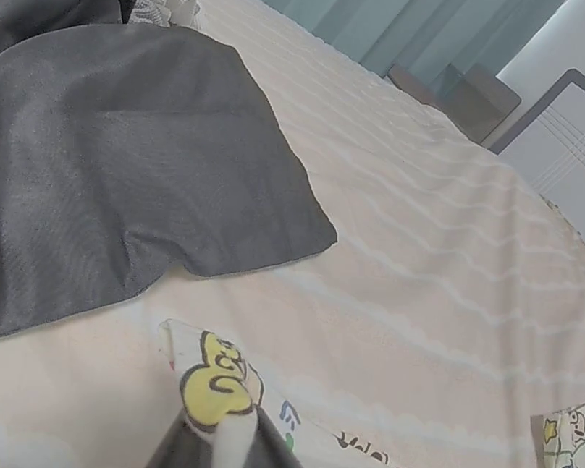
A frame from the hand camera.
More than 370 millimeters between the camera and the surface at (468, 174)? Yes
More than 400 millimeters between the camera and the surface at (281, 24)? Yes
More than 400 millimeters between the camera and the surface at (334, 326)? No
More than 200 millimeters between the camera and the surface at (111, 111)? No
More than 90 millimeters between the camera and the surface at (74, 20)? Yes
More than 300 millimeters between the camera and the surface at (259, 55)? Yes
